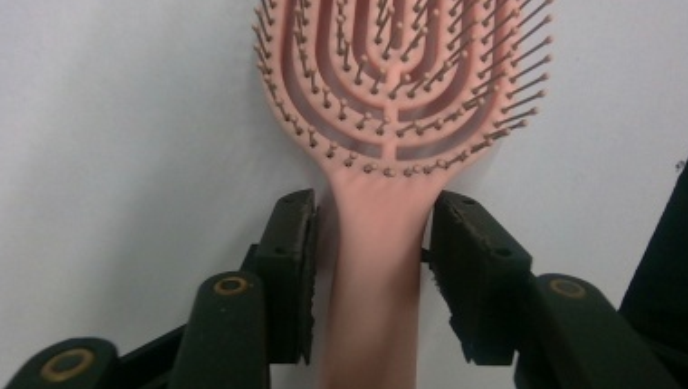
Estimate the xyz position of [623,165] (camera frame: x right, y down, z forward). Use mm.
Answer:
(88, -9, 123)

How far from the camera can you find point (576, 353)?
0.173 ft

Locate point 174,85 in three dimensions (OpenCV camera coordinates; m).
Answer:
(-0.052, -0.033, 0.119)

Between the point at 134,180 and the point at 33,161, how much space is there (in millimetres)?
31

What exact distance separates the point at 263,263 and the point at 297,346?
18 millimetres

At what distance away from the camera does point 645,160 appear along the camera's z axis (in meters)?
0.124

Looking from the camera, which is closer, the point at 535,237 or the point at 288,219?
the point at 288,219

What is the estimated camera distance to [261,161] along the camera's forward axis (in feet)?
0.394

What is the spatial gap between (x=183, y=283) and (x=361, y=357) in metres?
0.064

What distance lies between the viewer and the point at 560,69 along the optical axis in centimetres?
12.2

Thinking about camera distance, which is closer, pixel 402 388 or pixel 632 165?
pixel 402 388

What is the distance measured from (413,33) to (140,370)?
3.27 inches

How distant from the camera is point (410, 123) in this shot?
86 millimetres

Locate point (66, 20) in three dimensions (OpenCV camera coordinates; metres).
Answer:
(-0.084, -0.053, 0.118)

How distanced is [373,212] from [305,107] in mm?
28

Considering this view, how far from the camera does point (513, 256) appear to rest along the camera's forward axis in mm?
70

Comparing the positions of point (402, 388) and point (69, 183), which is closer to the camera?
point (402, 388)

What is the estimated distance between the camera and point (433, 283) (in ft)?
0.354

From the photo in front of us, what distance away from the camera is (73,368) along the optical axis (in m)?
0.052

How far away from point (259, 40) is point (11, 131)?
9.0cm

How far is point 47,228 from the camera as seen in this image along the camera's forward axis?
119 mm
